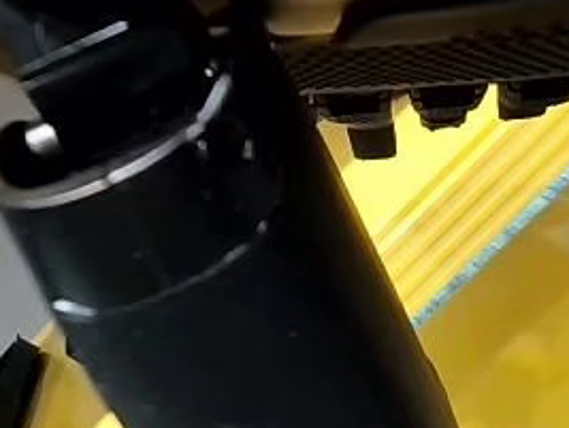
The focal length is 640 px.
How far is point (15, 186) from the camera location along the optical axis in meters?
0.078

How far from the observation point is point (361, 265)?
93 millimetres

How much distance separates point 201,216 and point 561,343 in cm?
65.3

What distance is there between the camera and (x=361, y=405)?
9.2 cm

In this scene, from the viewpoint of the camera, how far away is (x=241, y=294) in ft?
0.292

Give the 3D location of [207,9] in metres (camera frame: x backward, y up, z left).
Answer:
(-0.076, 0.023, 0.008)

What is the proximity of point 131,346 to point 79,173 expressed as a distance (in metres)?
0.029

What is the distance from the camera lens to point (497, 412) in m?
0.650

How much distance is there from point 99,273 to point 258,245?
0.067ft

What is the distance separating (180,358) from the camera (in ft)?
0.299

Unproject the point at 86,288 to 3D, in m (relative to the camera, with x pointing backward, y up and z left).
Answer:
(-0.087, -0.010, 0.025)

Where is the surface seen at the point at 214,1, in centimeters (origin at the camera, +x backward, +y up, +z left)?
(-7.6, 2.4, 0.8)

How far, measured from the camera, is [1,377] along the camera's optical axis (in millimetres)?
667

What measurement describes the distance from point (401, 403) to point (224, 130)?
0.049 m

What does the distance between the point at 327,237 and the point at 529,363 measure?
2.123 feet

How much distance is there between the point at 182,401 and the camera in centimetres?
9.2

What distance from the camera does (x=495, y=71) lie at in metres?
0.095
